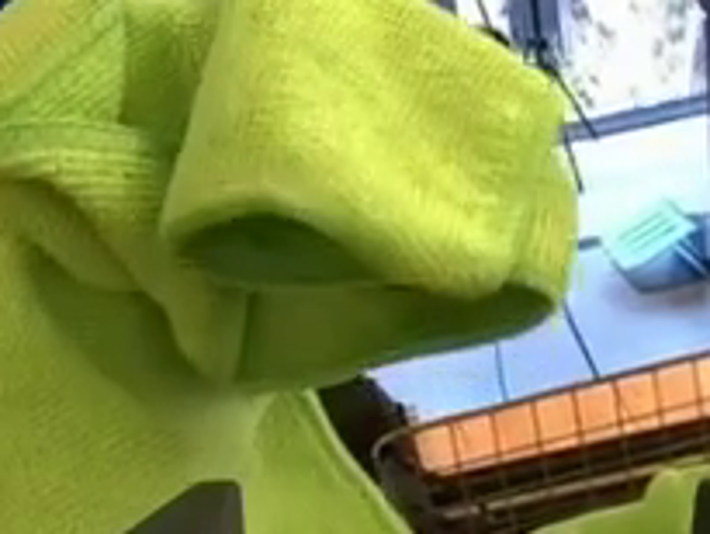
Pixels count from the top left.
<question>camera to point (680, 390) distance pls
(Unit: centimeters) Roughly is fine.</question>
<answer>90 centimeters</answer>
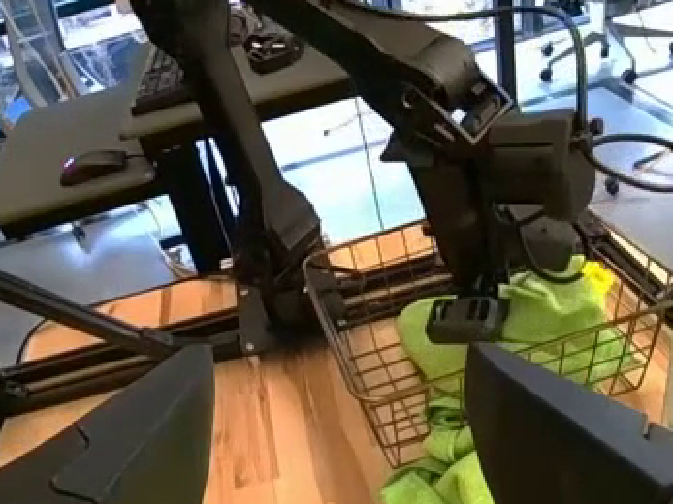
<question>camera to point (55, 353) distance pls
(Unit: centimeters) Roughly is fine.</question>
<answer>77 centimeters</answer>
